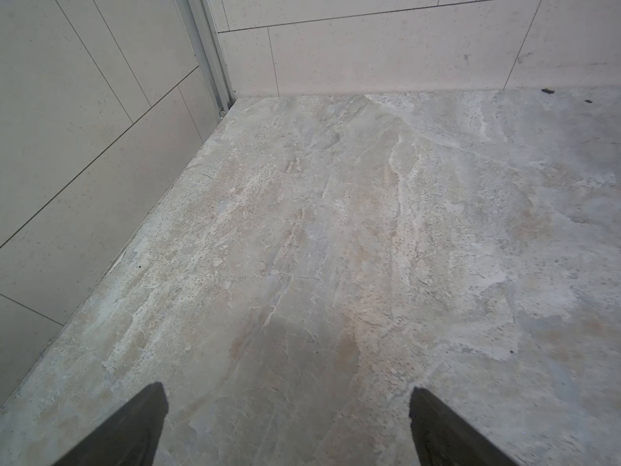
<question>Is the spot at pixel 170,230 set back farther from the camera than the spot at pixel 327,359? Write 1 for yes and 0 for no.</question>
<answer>1</answer>
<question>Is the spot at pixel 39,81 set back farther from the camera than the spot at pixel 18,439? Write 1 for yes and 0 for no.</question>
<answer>1</answer>
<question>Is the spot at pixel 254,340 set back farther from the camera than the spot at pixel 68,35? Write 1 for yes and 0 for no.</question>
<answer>0</answer>
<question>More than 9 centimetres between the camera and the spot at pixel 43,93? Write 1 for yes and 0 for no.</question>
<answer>1</answer>
